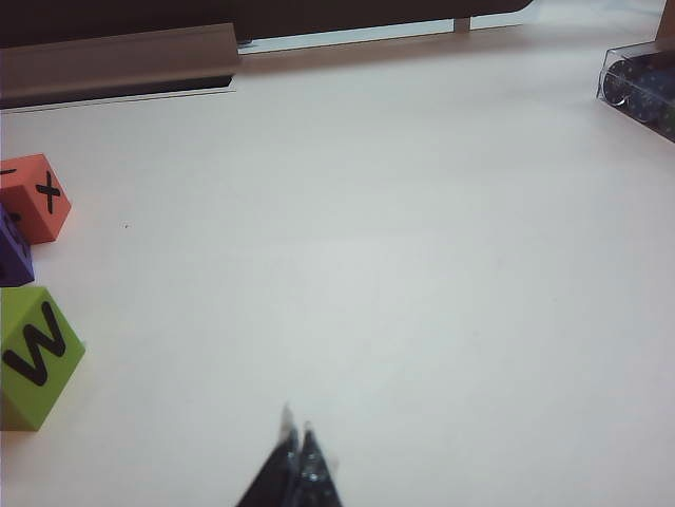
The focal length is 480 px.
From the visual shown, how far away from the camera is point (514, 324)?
260 millimetres

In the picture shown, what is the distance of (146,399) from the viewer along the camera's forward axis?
9.66 inches

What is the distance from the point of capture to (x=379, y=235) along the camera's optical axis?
336 millimetres

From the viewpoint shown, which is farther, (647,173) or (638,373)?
(647,173)

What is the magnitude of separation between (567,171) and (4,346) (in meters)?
0.380

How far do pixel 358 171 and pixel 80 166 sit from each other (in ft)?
0.912

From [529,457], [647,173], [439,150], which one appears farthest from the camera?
[439,150]

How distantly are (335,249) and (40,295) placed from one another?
17.2 centimetres

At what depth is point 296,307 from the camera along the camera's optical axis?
0.942 feet

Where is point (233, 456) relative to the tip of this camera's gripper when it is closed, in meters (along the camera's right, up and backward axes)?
(-0.040, -0.055, -0.121)

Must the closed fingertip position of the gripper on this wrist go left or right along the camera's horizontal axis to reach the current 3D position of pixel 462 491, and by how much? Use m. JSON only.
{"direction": "right", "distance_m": 0.057}

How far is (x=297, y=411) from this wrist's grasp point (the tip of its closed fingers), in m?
0.142

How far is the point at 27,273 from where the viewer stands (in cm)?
33.0

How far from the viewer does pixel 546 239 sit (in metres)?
0.314

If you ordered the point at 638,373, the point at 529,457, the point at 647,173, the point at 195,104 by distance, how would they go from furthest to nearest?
1. the point at 195,104
2. the point at 647,173
3. the point at 638,373
4. the point at 529,457

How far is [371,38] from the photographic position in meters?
0.713

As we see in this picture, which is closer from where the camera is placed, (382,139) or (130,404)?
(130,404)

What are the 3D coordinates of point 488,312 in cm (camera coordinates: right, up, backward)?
(8.1, -3.4, -26.9)

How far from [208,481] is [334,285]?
5.15 inches

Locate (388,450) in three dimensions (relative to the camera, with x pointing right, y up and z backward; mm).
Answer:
(20, -87, -212)

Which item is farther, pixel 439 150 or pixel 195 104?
pixel 195 104

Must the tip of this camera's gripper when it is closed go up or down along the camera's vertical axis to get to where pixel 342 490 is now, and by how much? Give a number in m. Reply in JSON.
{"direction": "down", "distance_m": 0.062}

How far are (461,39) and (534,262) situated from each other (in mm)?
478

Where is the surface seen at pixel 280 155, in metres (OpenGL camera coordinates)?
(-0.059, 0.090, -0.448)

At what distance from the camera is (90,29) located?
0.692 meters

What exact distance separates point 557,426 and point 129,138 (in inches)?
19.03

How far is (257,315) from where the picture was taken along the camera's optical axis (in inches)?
11.24
